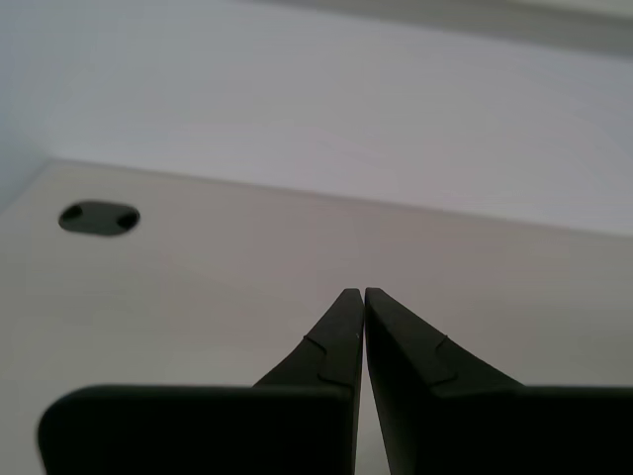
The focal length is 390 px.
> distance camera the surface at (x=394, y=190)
57.5 cm
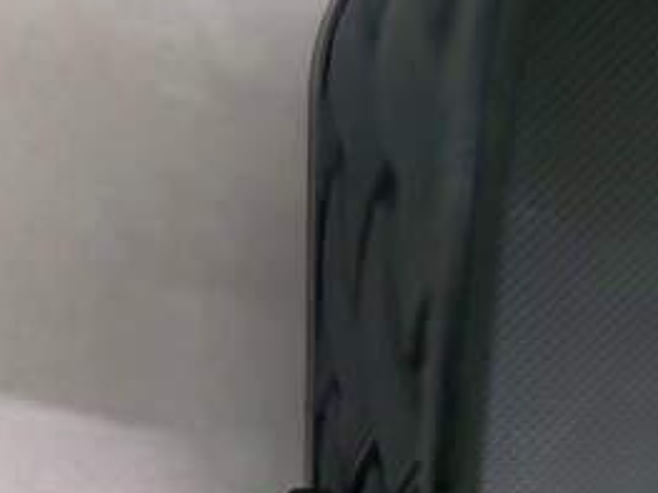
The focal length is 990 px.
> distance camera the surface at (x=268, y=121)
11.0 cm
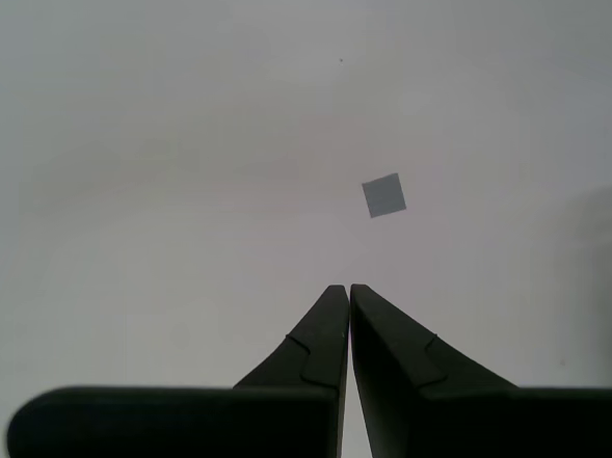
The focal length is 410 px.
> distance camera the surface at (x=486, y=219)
23.6 cm
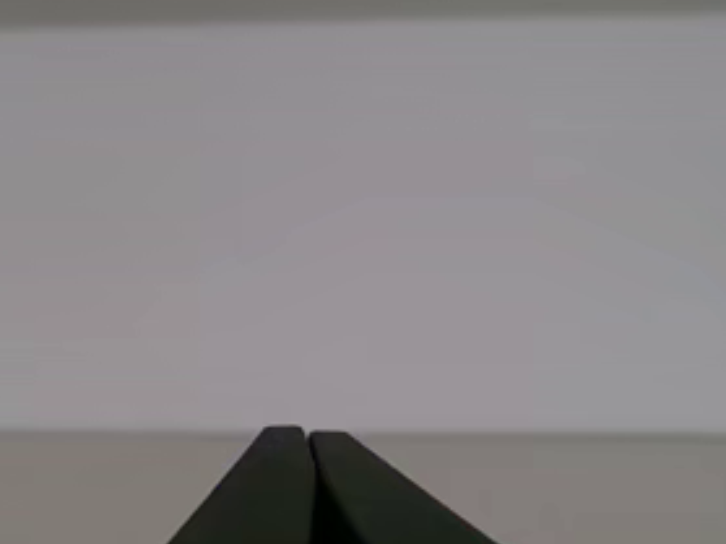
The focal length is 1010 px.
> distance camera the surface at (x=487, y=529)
53.3 cm
